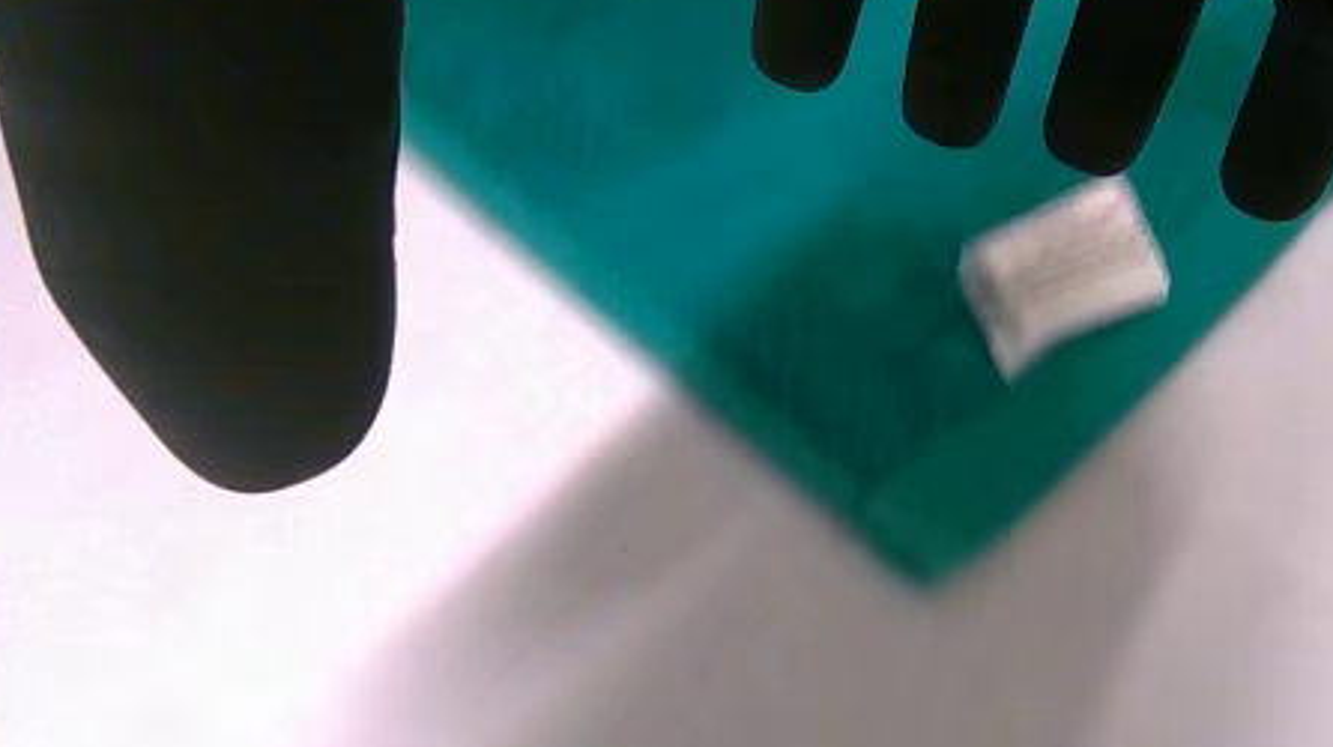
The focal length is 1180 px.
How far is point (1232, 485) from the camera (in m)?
0.23
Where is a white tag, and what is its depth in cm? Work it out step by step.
Position in the image: (1068, 276)
Edges: (976, 318), (1153, 230)
Size in pixels = √((1153 − 976)² + (318 − 230)²) = 198 px
Physical size ≈ 3.9 cm
Depth = focal length × physical size ÷ size in pixels = 1180 × 3.9 ÷ 198 = 23.2 cm
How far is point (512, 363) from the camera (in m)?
0.22
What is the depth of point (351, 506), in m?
0.20
